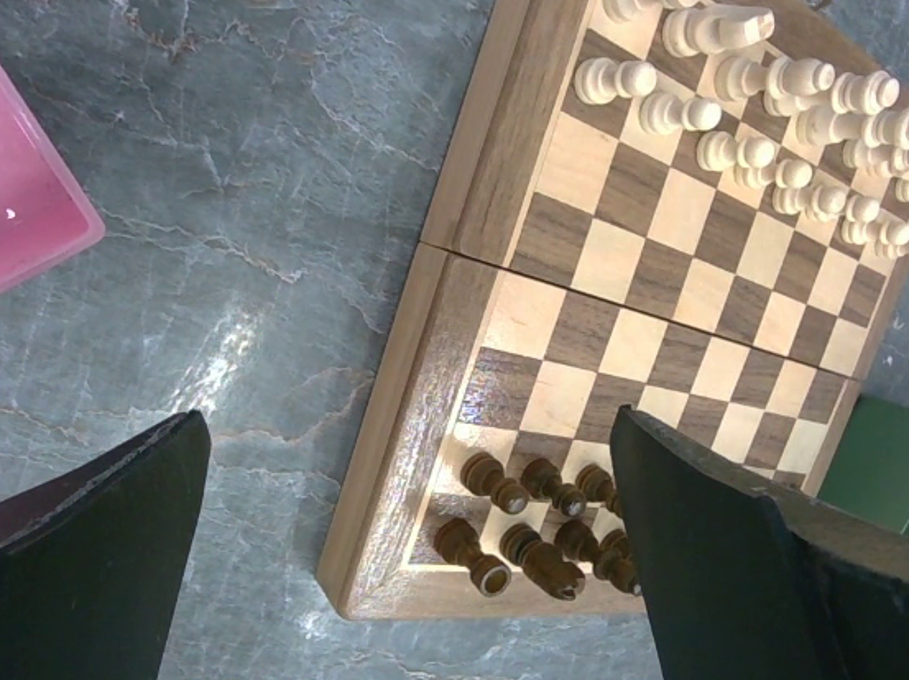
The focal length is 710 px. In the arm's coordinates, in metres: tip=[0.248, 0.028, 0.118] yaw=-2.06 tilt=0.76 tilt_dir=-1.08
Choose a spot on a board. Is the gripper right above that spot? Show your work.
Board: pixel (617, 283)
Where the gripper would land: (257, 312)
Error right in the picture ≈ 0.138 m
Error up in the picture ≈ 0.002 m
Picture right, in the arm's axes = (cos(yaw), sin(yaw)) = (cos(-2.06), sin(-2.06)) = (-0.470, -0.883)
Picture up, in the arm's axes = (-sin(yaw), cos(yaw)) = (0.883, -0.470)
Move = error right × picture right + error up × picture up = 0.138 × (-0.470, -0.883) + 0.002 × (0.883, -0.470) = (-0.063, -0.123) m
Target = tip + move = (0.248, 0.028) + (-0.063, -0.123) = (0.185, -0.095) m
Length of the move = √((-0.063)² + (-0.123)²) = 0.138 m
Lined up (within 0.02 m)? 0.138 ≥ 0.02, so no
